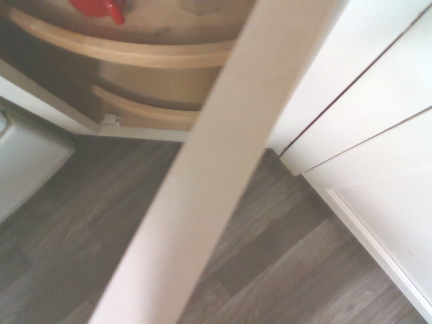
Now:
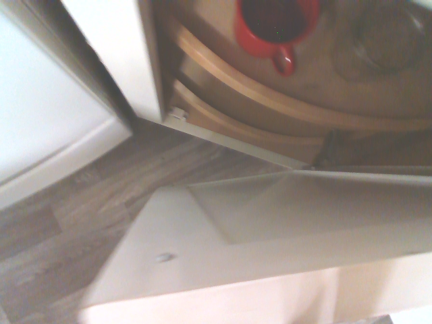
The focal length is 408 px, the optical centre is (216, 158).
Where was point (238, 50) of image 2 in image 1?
[79, 15]
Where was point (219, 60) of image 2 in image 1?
[54, 26]
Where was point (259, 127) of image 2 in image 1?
[189, 110]
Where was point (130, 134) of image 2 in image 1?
[66, 150]
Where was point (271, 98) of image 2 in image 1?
[113, 48]
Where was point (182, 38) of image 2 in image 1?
[14, 18]
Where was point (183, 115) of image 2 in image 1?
[116, 120]
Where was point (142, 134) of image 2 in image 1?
[91, 152]
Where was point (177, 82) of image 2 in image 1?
[93, 87]
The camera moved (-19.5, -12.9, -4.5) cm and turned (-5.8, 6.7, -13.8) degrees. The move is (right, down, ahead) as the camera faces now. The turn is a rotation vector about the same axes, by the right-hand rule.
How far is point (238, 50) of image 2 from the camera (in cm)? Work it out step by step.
Same point in image 1: (79, 15)
Lens distortion: small
Corrected for the turn = (79, 15) rotated by (5.8, -6.7, 13.8) degrees = (64, -78)
Parallax in x = 64 - 238 = -174 px
Pixels from centre = 64 - 216 = -152 px
Depth = (focal length * move right - pixels from centre * move ahead) / parallax = (408 * (-19.5) - (-152) * (-4.5)) / (-174) = (-7956 - 684) / (-174) = -8640 / (-174) = 49.7 cm
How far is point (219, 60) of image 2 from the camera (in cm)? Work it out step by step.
Same point in image 1: (54, 26)
Lens distortion: small
Corrected for the turn = (54, 26) rotated by (5.8, -6.7, 13.8) degrees = (33, -74)
Parallax in x = 33 - 219 = -186 px
Pixels from centre = 33 - 216 = -183 px
Depth = (focal length * move right - pixels from centre * move ahead) / parallax = (408 * (-19.5) - (-183) * (-4.5)) / (-186) = (-7956 - 823.5) / (-186) = -8779.5 / (-186) = 47.2 cm
